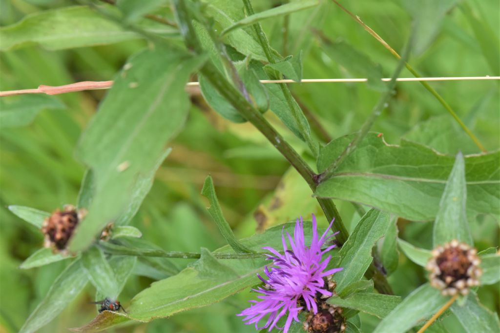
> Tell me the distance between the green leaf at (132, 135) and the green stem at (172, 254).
56 millimetres
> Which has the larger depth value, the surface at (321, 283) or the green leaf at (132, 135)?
the surface at (321, 283)
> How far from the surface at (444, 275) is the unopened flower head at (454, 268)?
3 millimetres
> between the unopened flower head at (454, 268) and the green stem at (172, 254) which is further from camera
the green stem
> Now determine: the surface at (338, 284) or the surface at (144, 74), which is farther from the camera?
the surface at (338, 284)
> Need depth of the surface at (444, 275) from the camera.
185 millimetres
